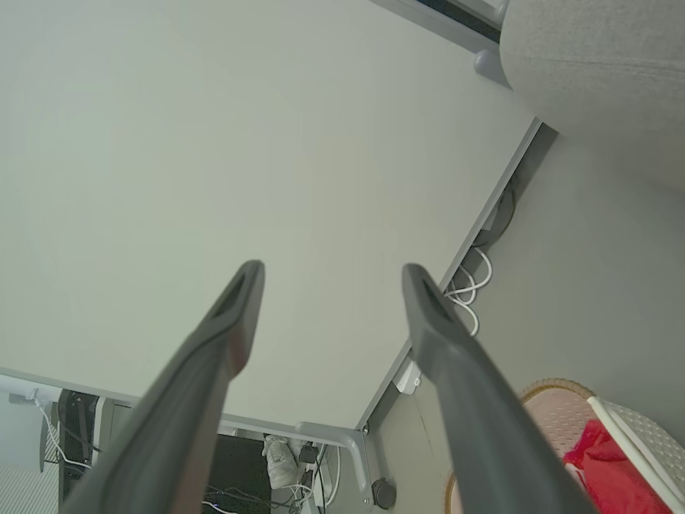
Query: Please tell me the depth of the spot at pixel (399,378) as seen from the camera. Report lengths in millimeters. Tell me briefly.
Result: Around 921 millimeters.
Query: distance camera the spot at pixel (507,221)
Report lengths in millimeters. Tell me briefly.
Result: 751 millimeters or so.
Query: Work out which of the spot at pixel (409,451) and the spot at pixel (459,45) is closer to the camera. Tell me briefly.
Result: It's the spot at pixel (459,45).
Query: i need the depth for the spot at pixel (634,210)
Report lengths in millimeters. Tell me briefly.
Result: Its depth is about 504 millimeters.
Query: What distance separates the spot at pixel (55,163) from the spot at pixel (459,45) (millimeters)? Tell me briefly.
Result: The distance is about 710 millimeters.
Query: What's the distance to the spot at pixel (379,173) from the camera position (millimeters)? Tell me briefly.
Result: It's about 653 millimeters away.
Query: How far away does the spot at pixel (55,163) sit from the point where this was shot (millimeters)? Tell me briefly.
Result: Maybe 570 millimeters.
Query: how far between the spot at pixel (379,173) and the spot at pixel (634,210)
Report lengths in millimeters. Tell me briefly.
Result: Somewhere around 399 millimeters.
